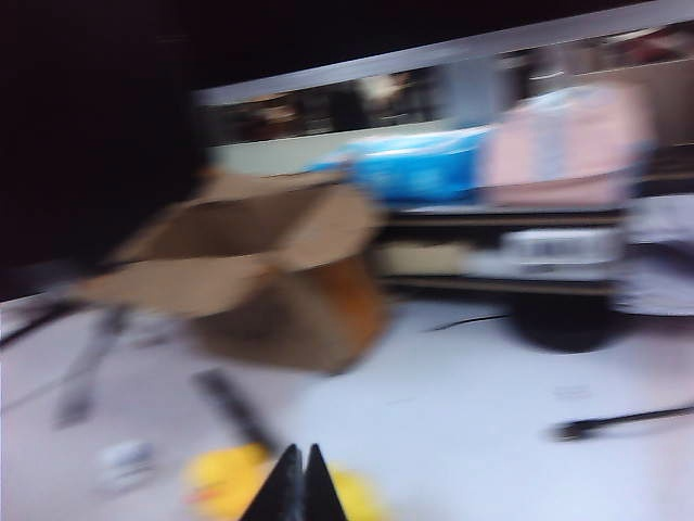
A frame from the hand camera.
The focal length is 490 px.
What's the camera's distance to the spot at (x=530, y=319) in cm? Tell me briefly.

About 43.9 centimetres from the camera.

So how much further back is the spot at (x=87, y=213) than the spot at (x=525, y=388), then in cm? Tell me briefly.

Around 25.1 centimetres, I think.

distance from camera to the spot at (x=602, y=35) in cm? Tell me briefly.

Around 40.9 centimetres.

